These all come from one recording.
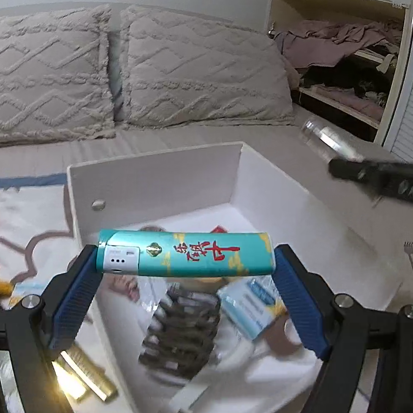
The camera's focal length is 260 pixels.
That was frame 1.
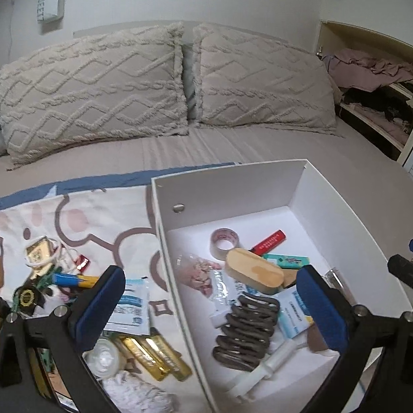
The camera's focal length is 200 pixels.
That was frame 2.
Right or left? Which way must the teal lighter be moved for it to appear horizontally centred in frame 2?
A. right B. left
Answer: B
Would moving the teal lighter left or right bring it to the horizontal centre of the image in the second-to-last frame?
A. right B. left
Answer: A
